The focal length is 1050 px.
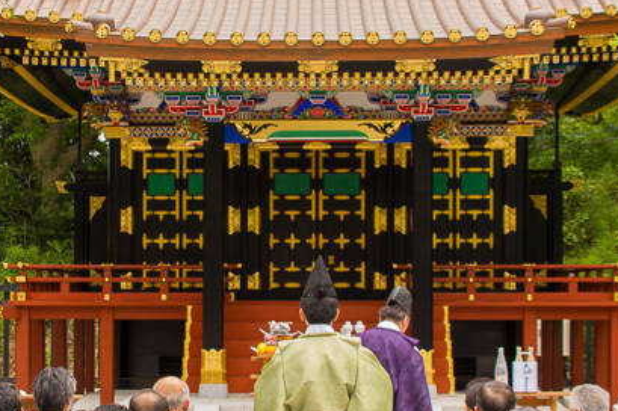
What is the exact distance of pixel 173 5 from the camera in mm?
11780

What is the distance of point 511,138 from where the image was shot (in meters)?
12.8

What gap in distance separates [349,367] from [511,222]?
799cm

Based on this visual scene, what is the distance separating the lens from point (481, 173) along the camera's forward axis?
1299 cm

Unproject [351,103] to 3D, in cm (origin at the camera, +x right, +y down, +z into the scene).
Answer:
(48, -117, 1212)

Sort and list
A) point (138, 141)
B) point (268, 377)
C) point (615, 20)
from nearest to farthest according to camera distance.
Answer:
1. point (268, 377)
2. point (615, 20)
3. point (138, 141)

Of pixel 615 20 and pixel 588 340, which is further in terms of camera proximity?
pixel 588 340

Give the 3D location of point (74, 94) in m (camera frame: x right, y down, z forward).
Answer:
(-2.94, -1.39, 13.05)

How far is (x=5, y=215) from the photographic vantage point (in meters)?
22.1

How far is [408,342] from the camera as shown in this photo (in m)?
6.75

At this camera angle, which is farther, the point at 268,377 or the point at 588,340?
the point at 588,340

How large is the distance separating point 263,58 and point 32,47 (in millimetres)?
2469

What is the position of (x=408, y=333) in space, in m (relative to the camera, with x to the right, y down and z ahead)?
(1.05, 1.36, 11.25)

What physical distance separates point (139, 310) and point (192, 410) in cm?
147

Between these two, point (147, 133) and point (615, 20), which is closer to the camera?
point (615, 20)

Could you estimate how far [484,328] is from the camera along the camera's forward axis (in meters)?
12.9

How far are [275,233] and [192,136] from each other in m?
1.56

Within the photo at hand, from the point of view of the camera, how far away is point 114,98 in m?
12.2

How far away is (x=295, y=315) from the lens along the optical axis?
1218 cm

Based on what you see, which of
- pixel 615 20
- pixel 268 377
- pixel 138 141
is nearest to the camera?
pixel 268 377

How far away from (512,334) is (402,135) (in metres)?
2.87

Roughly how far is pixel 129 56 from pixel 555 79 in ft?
15.9

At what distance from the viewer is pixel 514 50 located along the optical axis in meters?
10.5
